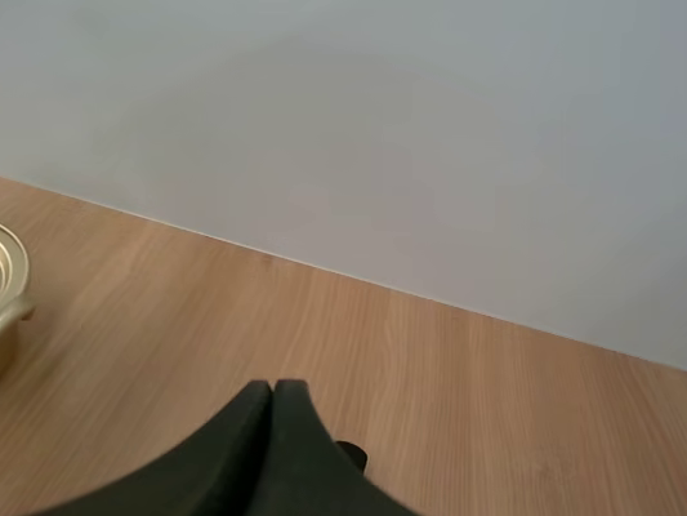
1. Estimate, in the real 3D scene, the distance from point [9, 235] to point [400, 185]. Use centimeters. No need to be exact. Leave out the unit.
32
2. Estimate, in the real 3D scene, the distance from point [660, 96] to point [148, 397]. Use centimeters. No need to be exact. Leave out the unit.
44
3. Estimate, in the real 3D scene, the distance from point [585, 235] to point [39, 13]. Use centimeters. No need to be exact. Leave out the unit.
51
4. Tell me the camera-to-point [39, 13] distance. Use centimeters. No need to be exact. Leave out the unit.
41
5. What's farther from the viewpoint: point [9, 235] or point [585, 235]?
point [585, 235]
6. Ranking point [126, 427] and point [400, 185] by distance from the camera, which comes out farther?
point [400, 185]
